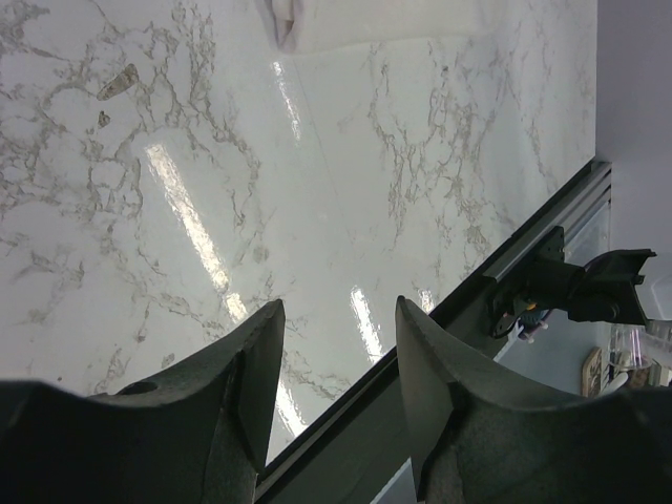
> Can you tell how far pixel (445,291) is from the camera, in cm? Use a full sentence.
The estimated depth of pixel (445,291) from the camera is 45.9 cm.
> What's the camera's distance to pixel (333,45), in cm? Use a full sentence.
The camera sees pixel (333,45) at a depth of 29.9 cm.
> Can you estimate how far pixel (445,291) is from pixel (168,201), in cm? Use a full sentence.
The distance separating pixel (168,201) and pixel (445,291) is roughly 31.5 cm.
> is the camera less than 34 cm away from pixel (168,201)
yes
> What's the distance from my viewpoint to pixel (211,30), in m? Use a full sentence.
The range from the camera to pixel (211,30) is 0.243 m.
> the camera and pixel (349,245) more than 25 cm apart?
yes
